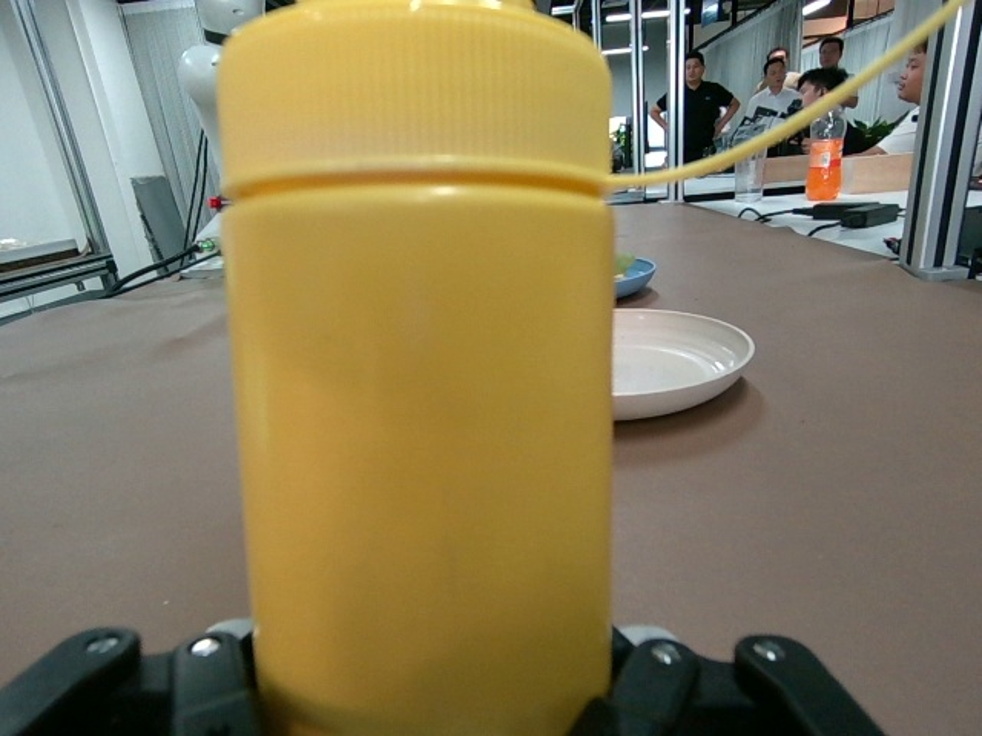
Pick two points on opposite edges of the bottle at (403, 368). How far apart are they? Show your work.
Real size ≈ 5.3 cm
Edges: (233, 372), (611, 364)
Size in the image = sqrt((611 - 233)^2 + (372 - 364)^2) = 378 px
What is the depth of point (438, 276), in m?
0.07
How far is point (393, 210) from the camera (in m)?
0.07
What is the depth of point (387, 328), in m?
0.07
